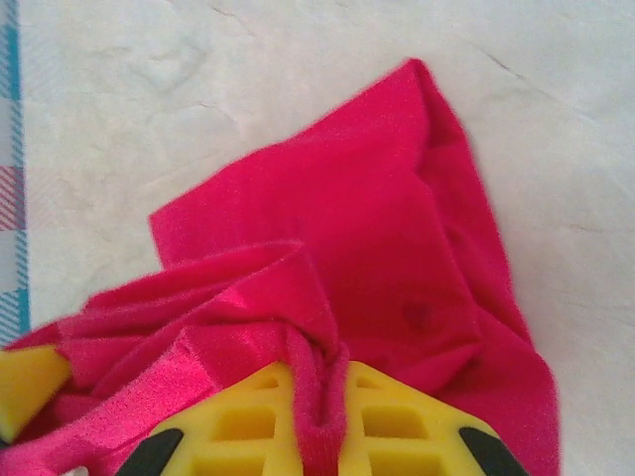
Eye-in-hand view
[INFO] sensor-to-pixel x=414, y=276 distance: 18 cm
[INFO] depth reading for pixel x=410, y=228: 18 cm
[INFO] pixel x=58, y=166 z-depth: 42 cm
